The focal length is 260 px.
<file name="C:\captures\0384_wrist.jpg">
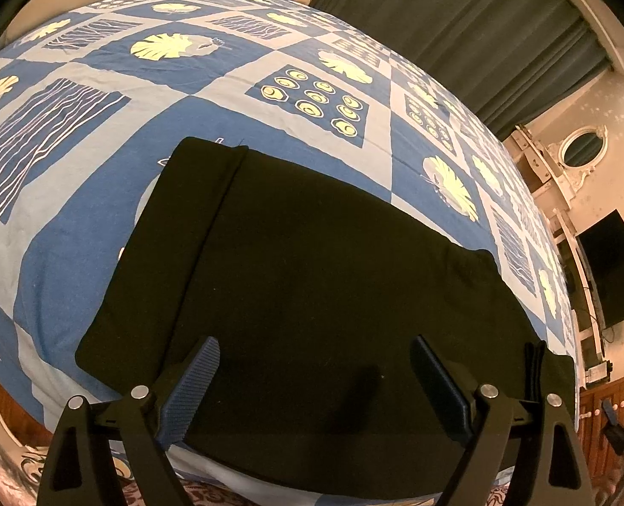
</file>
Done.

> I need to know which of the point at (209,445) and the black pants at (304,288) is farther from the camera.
the black pants at (304,288)
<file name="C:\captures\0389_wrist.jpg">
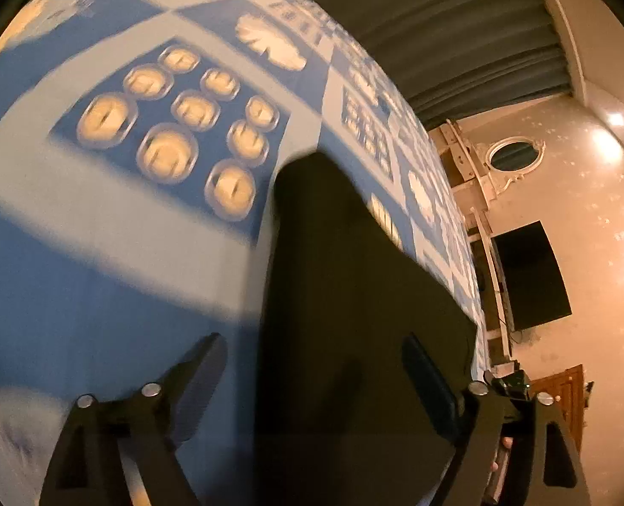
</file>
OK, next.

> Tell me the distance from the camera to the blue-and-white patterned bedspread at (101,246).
87mm
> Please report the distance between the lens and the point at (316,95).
313mm
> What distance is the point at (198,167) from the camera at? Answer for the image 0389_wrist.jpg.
141mm
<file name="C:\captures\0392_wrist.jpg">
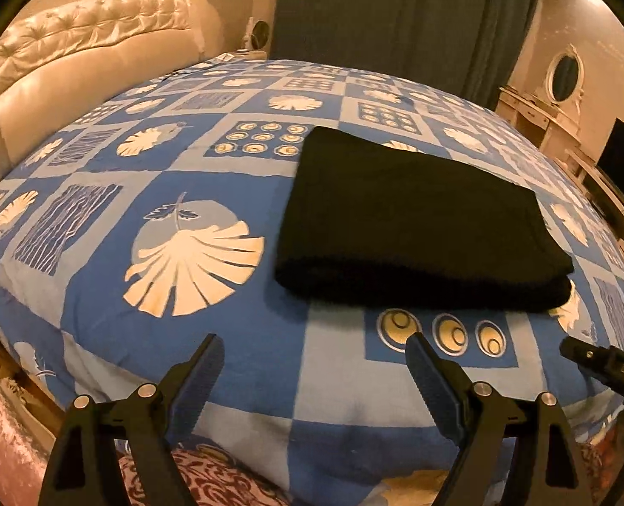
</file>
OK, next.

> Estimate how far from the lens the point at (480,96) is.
2195mm
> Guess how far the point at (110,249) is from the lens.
200mm
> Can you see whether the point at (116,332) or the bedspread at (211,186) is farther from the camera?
the bedspread at (211,186)
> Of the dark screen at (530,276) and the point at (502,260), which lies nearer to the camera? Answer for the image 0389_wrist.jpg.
the dark screen at (530,276)
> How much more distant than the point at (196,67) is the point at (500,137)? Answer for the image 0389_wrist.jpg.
2166mm
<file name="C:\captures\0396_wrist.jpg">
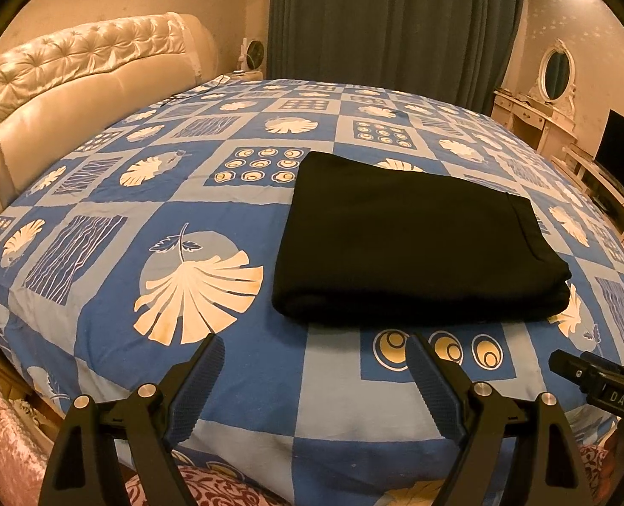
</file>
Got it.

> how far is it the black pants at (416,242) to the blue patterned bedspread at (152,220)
308mm
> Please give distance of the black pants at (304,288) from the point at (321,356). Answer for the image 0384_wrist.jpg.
36mm
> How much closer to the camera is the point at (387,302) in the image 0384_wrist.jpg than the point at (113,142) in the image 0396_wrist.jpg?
422mm
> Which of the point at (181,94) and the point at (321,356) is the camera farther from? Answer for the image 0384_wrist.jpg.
the point at (181,94)
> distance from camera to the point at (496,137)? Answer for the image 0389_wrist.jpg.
2364mm
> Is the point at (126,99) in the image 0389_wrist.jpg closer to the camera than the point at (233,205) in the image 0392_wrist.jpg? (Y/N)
Y
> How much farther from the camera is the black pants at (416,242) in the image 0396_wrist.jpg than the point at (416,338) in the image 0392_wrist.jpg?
106mm
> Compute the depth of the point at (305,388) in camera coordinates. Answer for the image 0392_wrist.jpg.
144mm
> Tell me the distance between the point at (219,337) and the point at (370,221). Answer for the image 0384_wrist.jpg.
122mm
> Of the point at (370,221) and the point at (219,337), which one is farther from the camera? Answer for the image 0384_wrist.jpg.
the point at (370,221)
